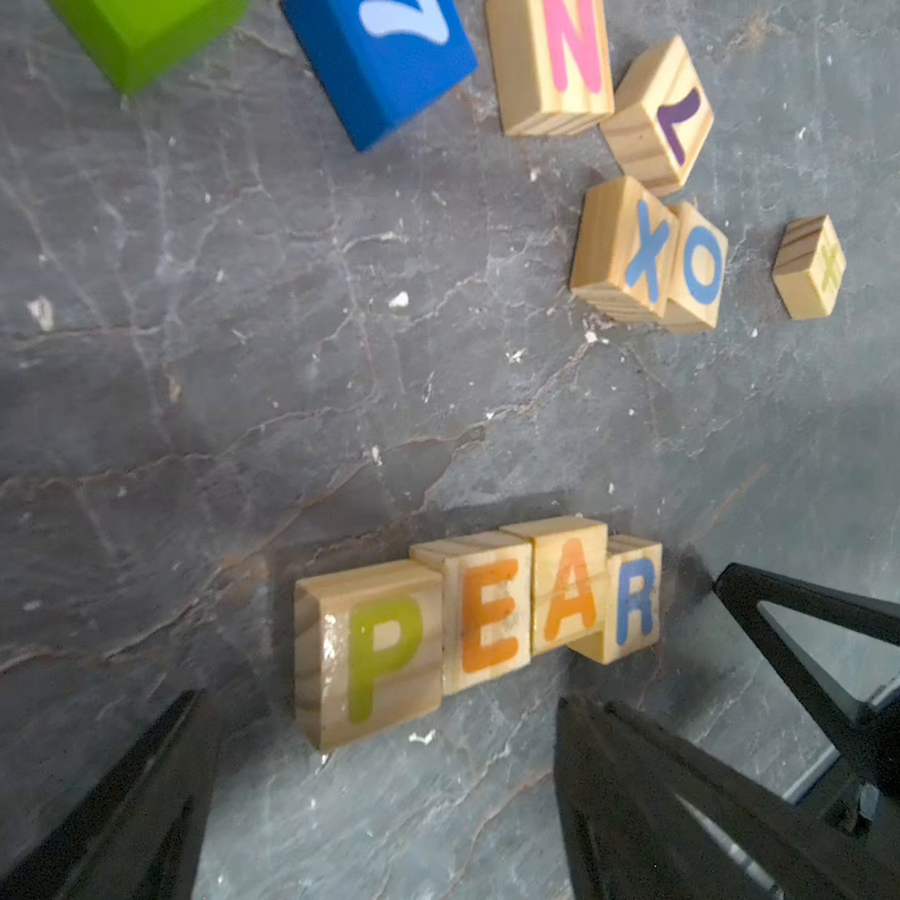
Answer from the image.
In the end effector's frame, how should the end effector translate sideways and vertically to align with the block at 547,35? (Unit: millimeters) 40 millimeters right; 114 millimeters up
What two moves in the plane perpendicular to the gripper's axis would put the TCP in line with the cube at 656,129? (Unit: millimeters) 80 millimeters right; 97 millimeters up
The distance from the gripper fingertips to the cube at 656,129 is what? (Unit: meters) 0.164 meters
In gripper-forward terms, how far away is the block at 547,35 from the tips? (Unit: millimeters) 87 millimeters
